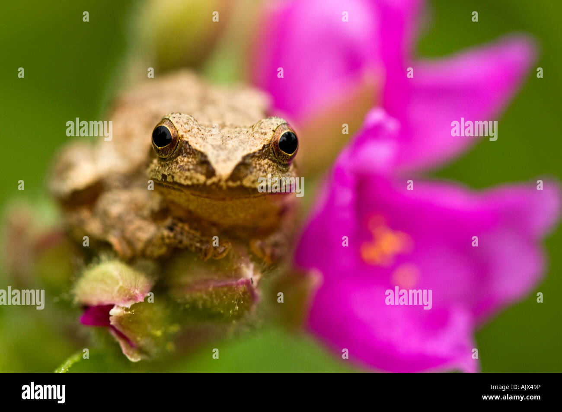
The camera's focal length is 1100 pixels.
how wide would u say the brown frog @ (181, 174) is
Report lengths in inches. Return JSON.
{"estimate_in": 0.5}

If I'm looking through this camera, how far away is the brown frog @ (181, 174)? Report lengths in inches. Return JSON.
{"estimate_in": 2.9}

